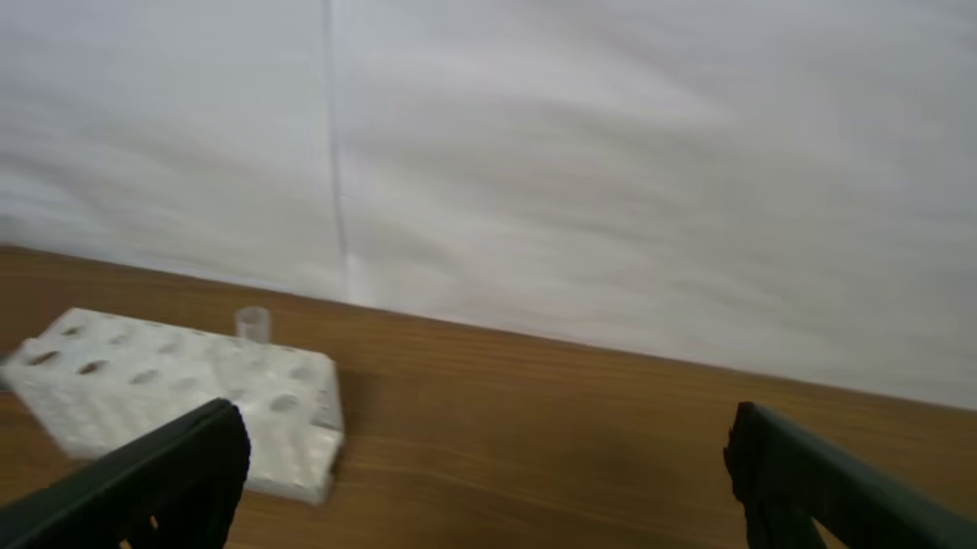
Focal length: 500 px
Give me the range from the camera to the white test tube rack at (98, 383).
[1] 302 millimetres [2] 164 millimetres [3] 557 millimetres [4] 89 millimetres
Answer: 1
